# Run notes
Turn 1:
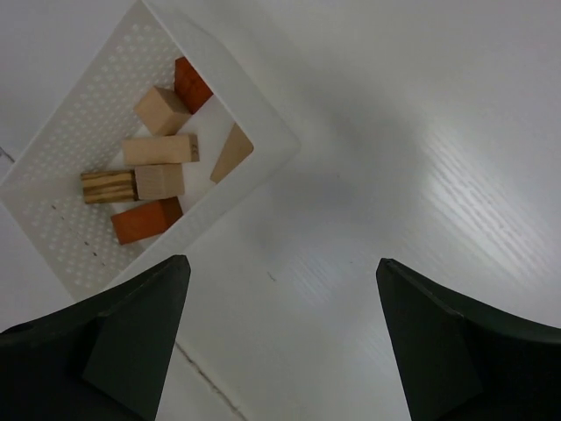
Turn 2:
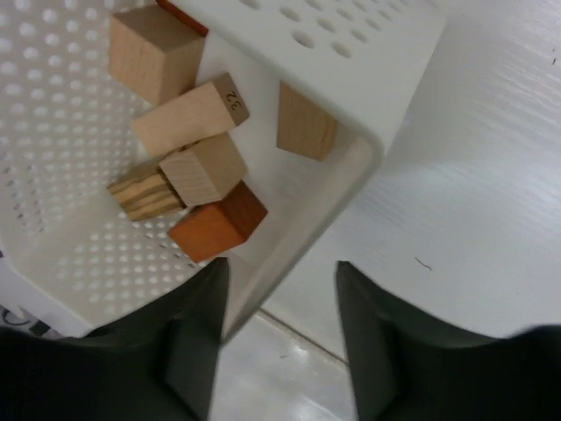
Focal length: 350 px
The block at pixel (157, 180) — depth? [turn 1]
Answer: 30.5 centimetres.
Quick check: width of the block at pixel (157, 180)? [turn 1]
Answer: 4.2 centimetres.
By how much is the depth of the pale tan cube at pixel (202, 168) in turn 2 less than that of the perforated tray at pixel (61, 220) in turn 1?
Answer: 11.6 centimetres.
